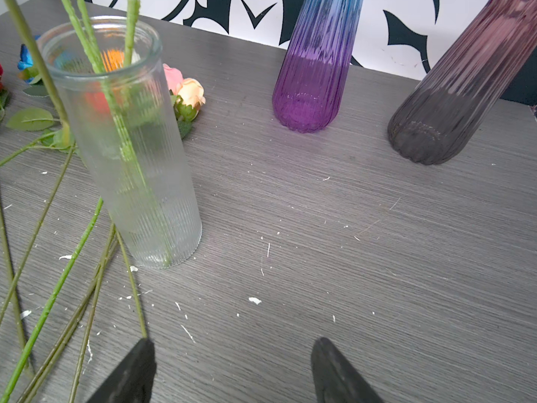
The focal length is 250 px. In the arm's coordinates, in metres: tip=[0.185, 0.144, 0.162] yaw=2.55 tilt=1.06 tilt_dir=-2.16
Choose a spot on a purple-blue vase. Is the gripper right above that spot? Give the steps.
Purple-blue vase: pixel (313, 79)
Going straight down, the gripper lands at: (235, 374)
Offset right in the picture ≈ 0.106 m
Offset up in the picture ≈ 0.314 m
Picture right, in the arm's axes = (cos(yaw), sin(yaw)) = (cos(2.55), sin(2.55)) = (-0.830, 0.558)
Picture up, in the arm's axes = (-sin(yaw), cos(yaw)) = (-0.558, -0.830)
Move = offset right · picture right + offset up · picture up = 0.106 · (-0.830, 0.558) + 0.314 · (-0.558, -0.830) = (-0.263, -0.201) m
New position = tip + move = (0.185, 0.144) + (-0.263, -0.201) = (-0.078, -0.057) m
Distance to move = √((-0.263)² + (-0.201)²) = 0.331 m
Lined up (within 0.02 m)? 0.331 ≥ 0.02, so no
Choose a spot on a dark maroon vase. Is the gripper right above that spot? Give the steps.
Dark maroon vase: pixel (457, 94)
Going straight down, the gripper lands at: (235, 374)
Offset right in the picture ≈ 0.271 m
Offset up in the picture ≈ 0.264 m
Picture right, in the arm's axes = (cos(yaw), sin(yaw)) = (cos(2.55), sin(2.55)) = (-0.830, 0.558)
Picture up, in the arm's axes = (-sin(yaw), cos(yaw)) = (-0.558, -0.830)
Move = offset right · picture right + offset up · picture up = 0.271 · (-0.830, 0.558) + 0.264 · (-0.558, -0.830) = (-0.372, -0.068) m
New position = tip + move = (0.185, 0.144) + (-0.372, -0.068) = (-0.187, 0.076) m
Distance to move = √((-0.372)² + (-0.068)²) = 0.378 m
Lined up (within 0.02 m)? 0.378 ≥ 0.02, so no
